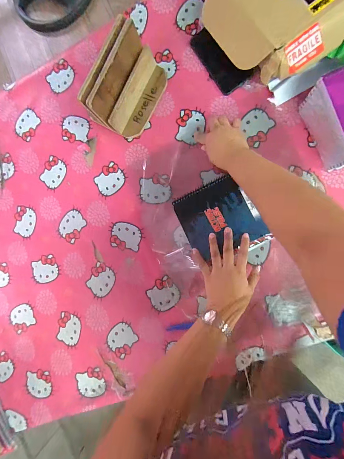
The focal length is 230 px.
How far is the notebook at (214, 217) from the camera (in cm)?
46.9
